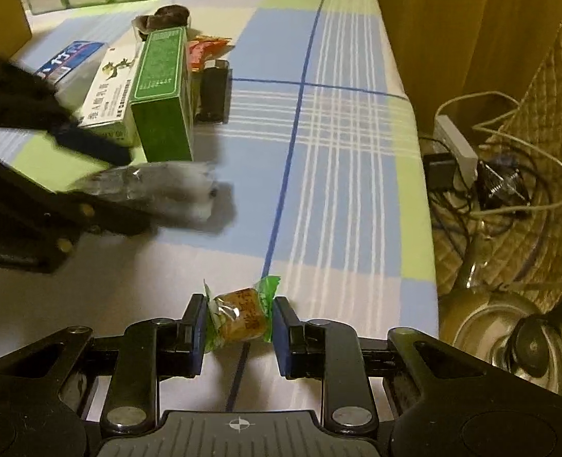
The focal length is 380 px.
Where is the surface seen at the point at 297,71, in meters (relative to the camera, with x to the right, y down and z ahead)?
(0.018, -0.143, 0.335)

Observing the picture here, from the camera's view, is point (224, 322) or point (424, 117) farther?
point (424, 117)

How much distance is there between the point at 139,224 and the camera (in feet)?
0.697

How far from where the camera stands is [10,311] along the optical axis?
0.606 feet

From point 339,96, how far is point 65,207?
0.237 meters

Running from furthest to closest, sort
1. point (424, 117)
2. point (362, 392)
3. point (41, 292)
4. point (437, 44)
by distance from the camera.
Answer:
point (424, 117), point (437, 44), point (41, 292), point (362, 392)

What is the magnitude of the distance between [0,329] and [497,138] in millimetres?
918

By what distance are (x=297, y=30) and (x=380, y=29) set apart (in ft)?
0.330

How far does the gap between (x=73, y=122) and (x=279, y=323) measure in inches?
6.65

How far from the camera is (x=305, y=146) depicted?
273mm

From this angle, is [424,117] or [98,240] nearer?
[98,240]

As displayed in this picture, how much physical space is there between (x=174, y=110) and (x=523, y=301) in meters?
0.400

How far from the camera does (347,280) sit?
0.207 m

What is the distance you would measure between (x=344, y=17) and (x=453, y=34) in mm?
425

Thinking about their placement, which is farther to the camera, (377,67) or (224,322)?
(377,67)

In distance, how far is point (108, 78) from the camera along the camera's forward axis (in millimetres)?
287

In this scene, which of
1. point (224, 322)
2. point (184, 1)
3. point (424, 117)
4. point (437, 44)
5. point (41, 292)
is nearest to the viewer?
point (224, 322)

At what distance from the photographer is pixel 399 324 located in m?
0.190

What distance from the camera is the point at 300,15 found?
1.361 ft

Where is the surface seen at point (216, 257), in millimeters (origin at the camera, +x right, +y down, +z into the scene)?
(-36, 16, 215)

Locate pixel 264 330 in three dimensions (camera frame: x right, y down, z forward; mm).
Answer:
(-6, 40, 149)

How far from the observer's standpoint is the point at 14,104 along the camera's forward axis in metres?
0.160

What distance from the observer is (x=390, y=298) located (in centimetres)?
20.0
